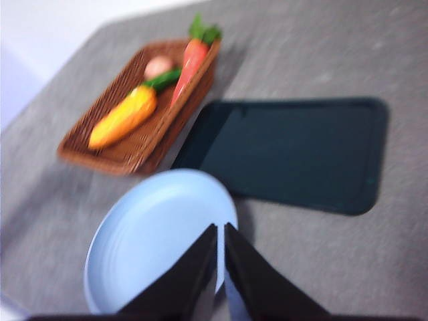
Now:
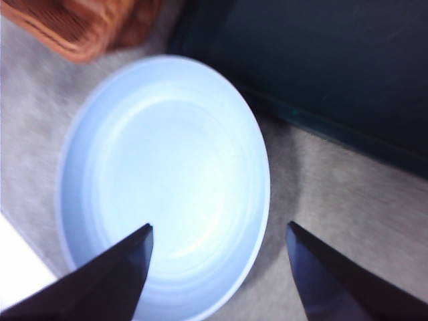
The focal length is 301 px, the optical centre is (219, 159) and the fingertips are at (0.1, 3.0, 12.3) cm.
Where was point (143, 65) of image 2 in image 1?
[158, 175]
